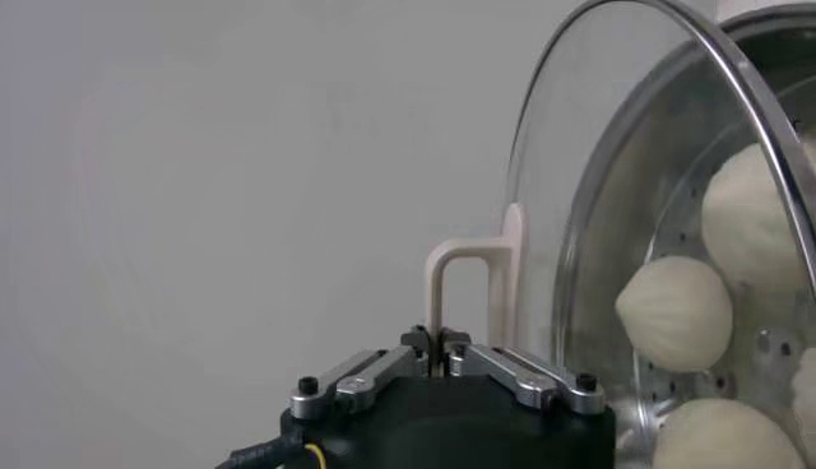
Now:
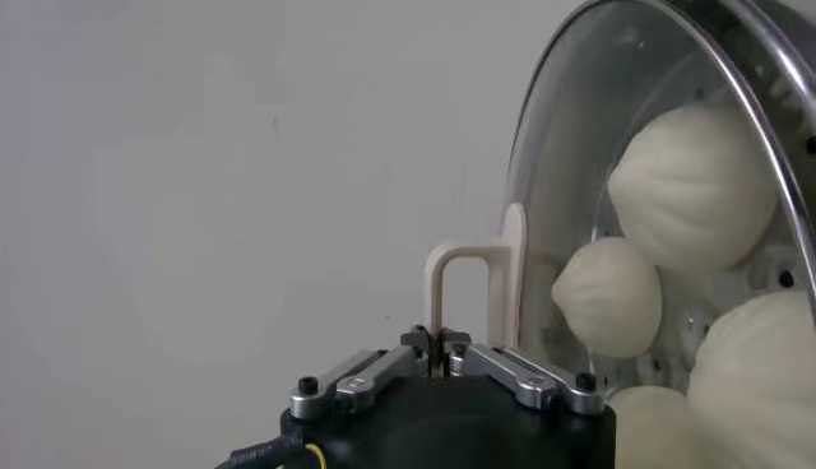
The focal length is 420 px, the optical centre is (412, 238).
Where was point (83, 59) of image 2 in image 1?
[162, 43]
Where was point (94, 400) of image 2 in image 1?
[124, 376]
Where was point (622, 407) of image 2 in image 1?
[700, 414]
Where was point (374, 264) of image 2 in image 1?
[416, 268]
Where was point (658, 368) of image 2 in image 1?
[722, 383]
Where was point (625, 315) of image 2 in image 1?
[699, 329]
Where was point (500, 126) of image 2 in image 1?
[552, 148]
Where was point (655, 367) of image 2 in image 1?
[719, 382]
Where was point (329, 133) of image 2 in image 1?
[388, 137]
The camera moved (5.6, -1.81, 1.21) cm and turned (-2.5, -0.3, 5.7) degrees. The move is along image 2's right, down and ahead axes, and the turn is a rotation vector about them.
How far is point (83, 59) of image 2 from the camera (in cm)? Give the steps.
Same point in image 1: (162, 43)
Lens distortion: small
With the camera's turn undone = (162, 43) rotated by (2.5, 0.3, -5.7) degrees = (141, 47)
Parallax in x = 141 - 83 = 58 px
Pixels from centre = 141 - 412 = -271 px
Depth = (focal length * move right - pixels from centre * move ahead) / parallax = (420 * 5.6 - (-271) * 1.21) / 58 = (2352 - (-327.91)) / 58 = 2679.91 / 58 = 46.2 cm
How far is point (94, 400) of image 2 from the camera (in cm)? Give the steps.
Same point in image 1: (124, 376)
Lens distortion: small
With the camera's turn undone = (124, 376) rotated by (2.5, 0.3, -5.7) degrees = (145, 383)
Parallax in x = 145 - 94 = 51 px
Pixels from centre = 145 - 412 = -267 px
Depth = (focal length * move right - pixels from centre * move ahead) / parallax = (420 * 5.6 - (-267) * 1.21) / 51 = (2352 - (-323.07)) / 51 = 2675.07 / 51 = 52.5 cm
